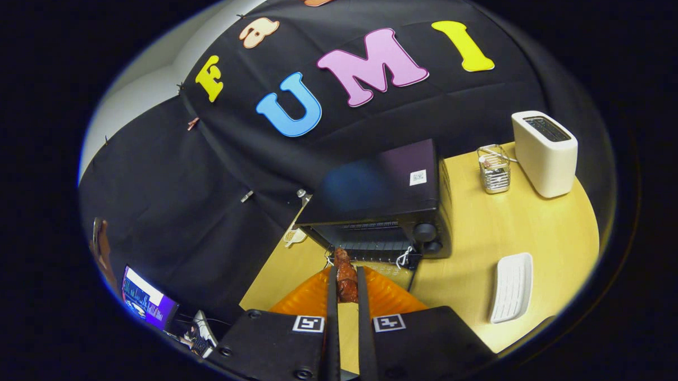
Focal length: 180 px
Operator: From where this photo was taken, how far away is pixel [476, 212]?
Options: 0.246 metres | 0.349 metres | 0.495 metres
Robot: 0.349 metres
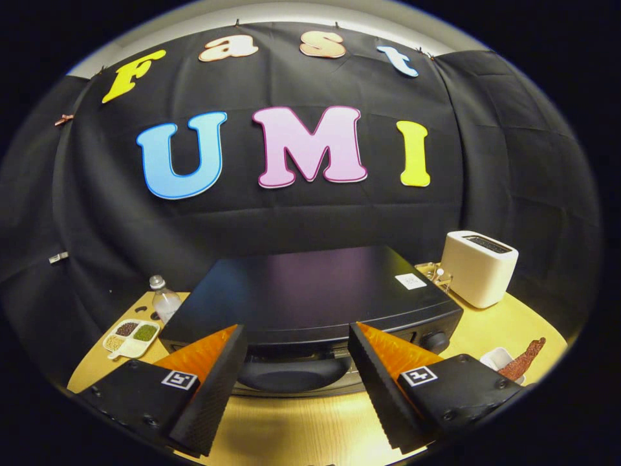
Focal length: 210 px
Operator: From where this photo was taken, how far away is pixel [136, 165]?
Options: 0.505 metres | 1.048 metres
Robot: 0.505 metres
